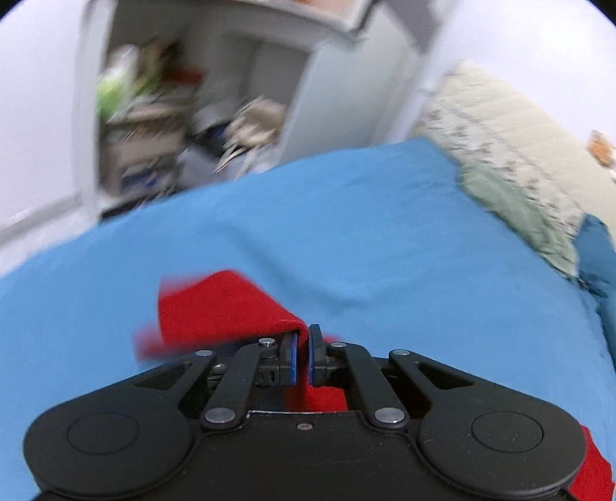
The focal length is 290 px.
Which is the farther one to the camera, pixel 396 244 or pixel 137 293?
pixel 396 244

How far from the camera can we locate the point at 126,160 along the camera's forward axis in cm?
64.0

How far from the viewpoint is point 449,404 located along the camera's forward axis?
62mm

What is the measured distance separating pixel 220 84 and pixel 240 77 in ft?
0.27

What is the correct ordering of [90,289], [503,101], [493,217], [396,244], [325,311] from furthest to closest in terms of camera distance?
[503,101] → [493,217] → [396,244] → [325,311] → [90,289]

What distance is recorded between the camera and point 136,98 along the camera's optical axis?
0.56 metres

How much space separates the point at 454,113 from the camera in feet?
3.74

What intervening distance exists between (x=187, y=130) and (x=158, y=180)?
0.622 feet

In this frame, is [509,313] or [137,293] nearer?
[137,293]

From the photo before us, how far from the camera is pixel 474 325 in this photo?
1.144 feet

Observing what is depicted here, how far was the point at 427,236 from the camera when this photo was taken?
0.48m

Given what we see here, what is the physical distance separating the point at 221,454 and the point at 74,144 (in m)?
0.94

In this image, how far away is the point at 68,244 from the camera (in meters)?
0.19

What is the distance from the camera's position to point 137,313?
0.18 metres

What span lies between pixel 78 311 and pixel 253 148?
27.05 inches

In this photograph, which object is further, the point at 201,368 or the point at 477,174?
the point at 477,174

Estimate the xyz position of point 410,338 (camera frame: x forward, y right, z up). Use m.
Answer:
(0.287, 0.113, -0.073)

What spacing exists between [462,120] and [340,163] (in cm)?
108.1

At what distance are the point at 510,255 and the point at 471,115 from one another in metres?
0.90

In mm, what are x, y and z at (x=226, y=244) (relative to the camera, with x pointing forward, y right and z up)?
(261, -72, 25)

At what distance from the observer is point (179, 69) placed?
644mm

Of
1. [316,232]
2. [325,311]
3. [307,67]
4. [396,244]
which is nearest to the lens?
[325,311]

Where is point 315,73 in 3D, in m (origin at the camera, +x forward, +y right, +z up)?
(0.583, 0.028, 0.480)
